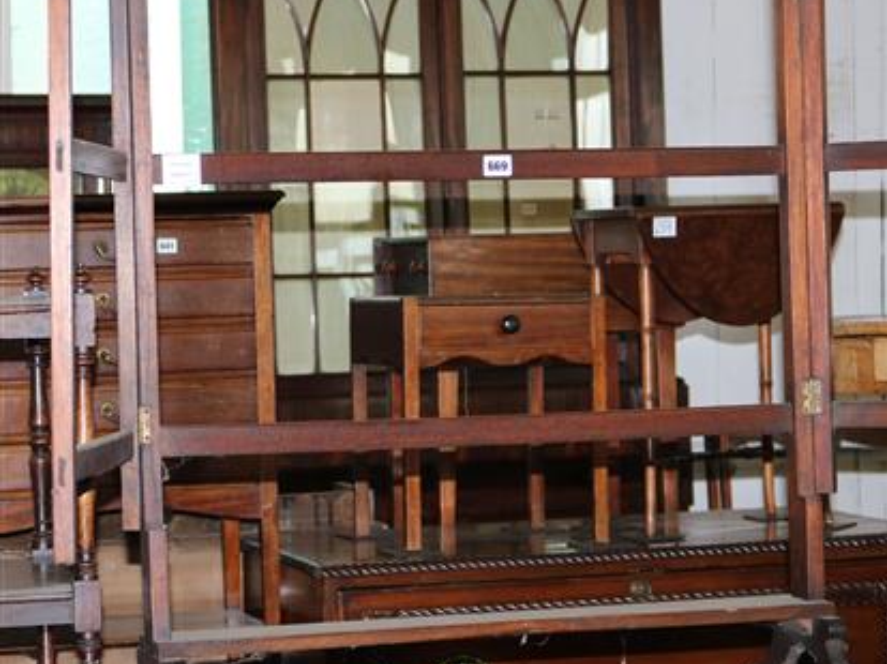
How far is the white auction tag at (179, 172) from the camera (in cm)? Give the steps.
Edges: (159, 185), (205, 185)
True size ≈ 6.4 cm
Apparent size = 205 - 159 = 46 px
Focal length ≈ 2160 px
Distance = focal length × true size / apparent size = 2160 × 6.4 / 46 = 300.5 cm
